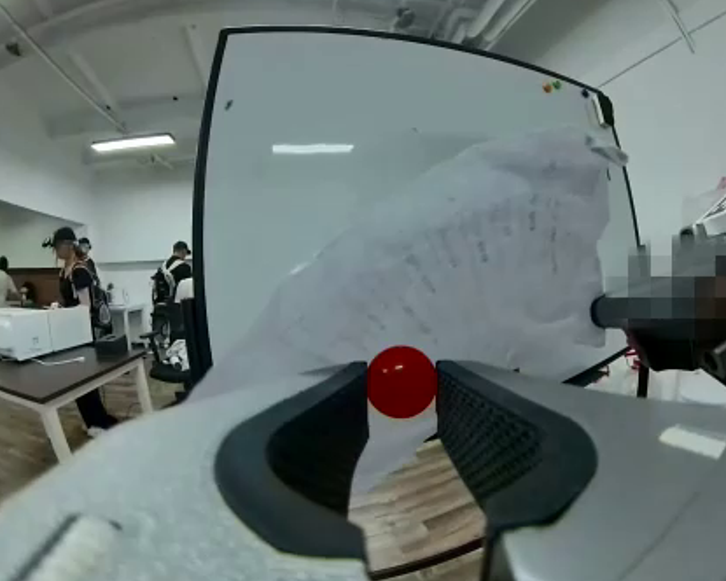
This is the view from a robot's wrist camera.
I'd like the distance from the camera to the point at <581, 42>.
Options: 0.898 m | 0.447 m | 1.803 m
0.898 m
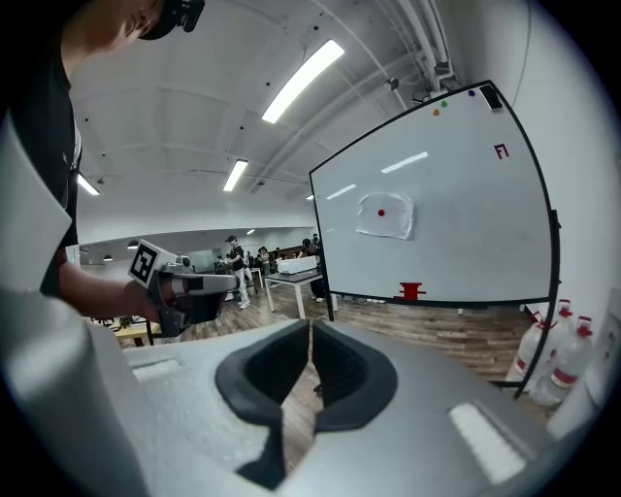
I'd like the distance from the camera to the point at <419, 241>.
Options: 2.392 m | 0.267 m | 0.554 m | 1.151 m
0.554 m
